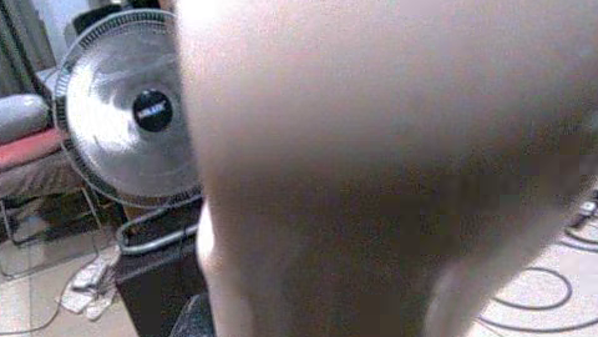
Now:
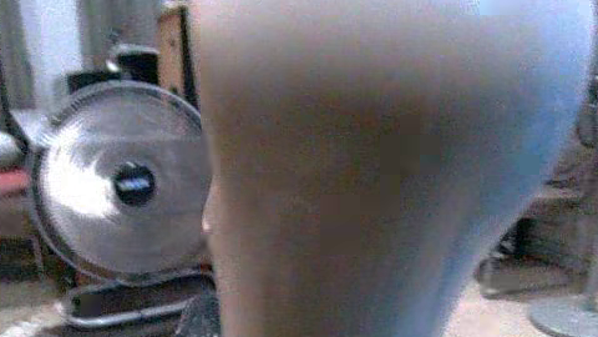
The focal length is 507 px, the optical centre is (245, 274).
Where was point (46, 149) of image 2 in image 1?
[65, 95]
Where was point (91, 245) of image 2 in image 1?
[128, 177]
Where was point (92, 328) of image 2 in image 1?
[145, 253]
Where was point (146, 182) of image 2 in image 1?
[162, 107]
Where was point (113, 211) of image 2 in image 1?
[139, 141]
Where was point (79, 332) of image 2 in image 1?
[133, 258]
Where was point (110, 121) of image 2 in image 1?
[118, 54]
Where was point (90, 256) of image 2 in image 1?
[129, 188]
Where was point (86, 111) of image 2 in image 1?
[95, 49]
